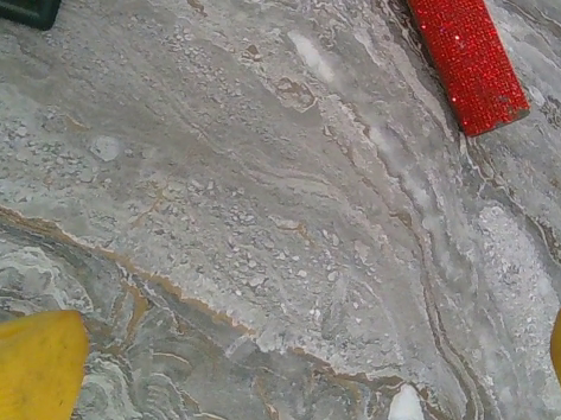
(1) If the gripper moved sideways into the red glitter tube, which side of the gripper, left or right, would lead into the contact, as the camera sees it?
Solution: Right
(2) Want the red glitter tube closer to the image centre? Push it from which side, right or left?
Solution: Right
